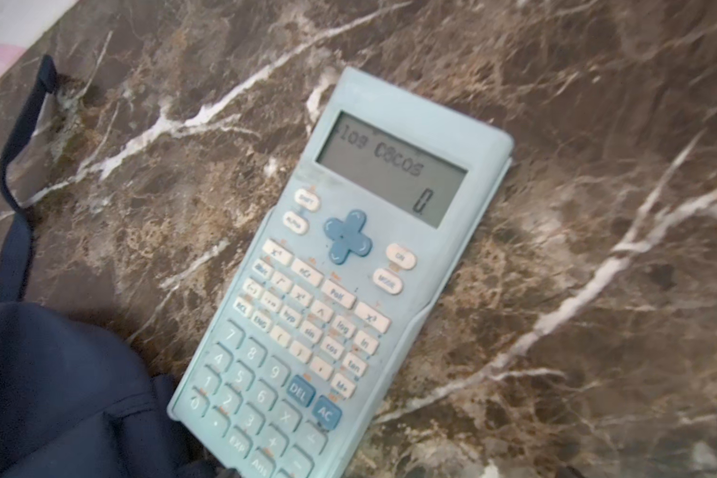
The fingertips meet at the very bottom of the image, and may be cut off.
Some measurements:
### Homework: in the wrist camera image, how far above or below the gripper axis is the bag at (67, 472) in inches?
0.9 down

### What would it take, sideways and vertically, for the arm to point at the light-blue calculator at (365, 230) in inches?
0.4 left; 1.8 up

### what's the side-to-side gap from the fingers to the navy strap
Give it in inches.
9.1 left

### Going 1.3 in along the direction the fingers point: short of the light-blue calculator still?
Yep.

### Find the gripper-frame vertical offset from the pointing axis to the navy strap. Give it in inches.
0.6 up

### i need the depth for the navy strap
Give it in inches. Digits only.
7.7

### What's the left-right separation from the fingertips to the bag at (67, 472) in inches?
4.6 left

